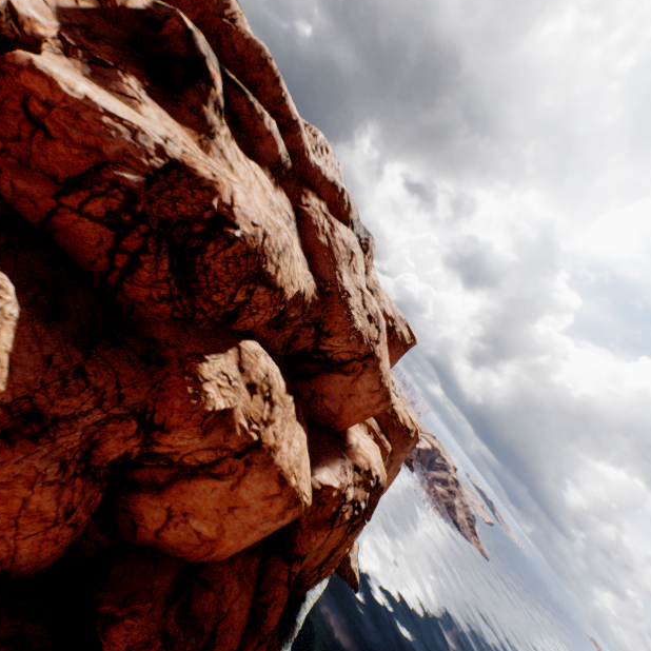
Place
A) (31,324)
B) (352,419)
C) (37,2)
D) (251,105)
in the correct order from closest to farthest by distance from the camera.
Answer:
(31,324), (37,2), (251,105), (352,419)

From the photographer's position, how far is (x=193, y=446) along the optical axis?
19.4m

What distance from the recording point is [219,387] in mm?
20155

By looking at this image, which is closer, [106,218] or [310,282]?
[106,218]

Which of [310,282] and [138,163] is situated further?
[310,282]

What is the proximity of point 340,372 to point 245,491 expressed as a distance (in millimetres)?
14865

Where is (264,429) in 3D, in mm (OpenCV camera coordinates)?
(-4093, 6940, 22685)

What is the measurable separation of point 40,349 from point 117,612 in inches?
651

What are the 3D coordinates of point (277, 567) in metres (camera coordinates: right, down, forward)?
(-4.19, 20.93, 29.47)

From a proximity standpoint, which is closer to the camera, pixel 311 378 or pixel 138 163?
pixel 138 163

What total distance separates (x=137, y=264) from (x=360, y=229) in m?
25.3

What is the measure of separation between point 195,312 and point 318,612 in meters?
39.4

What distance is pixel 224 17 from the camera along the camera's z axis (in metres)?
27.9

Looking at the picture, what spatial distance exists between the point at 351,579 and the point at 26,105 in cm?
5830

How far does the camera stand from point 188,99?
22.0 metres

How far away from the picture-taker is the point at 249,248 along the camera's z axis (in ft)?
64.4

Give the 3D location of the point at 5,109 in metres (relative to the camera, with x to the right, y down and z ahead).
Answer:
(-14.29, -9.68, 14.73)

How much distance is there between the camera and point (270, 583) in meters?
28.9

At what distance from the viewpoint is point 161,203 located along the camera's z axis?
17.2 m

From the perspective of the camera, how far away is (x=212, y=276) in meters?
19.6

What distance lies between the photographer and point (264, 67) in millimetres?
27765

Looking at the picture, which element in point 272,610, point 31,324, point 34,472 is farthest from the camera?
point 272,610

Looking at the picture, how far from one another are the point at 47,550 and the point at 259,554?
15.6 metres
